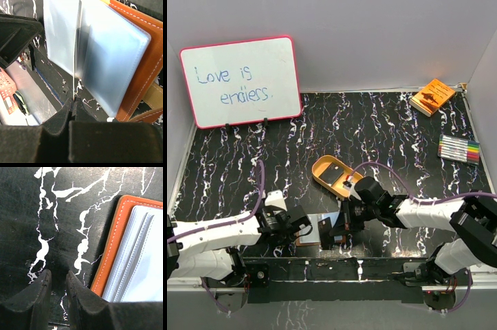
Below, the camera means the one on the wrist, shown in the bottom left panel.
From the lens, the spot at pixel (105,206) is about 13.3cm away.
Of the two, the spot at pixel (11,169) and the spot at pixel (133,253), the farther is the spot at pixel (133,253).
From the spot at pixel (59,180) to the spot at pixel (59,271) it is 7.5cm.
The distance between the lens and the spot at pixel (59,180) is 12.0cm.
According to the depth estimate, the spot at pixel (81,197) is 12.7cm from the camera.
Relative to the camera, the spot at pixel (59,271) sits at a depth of 14.8cm.
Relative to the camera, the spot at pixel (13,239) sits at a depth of 13.0cm.
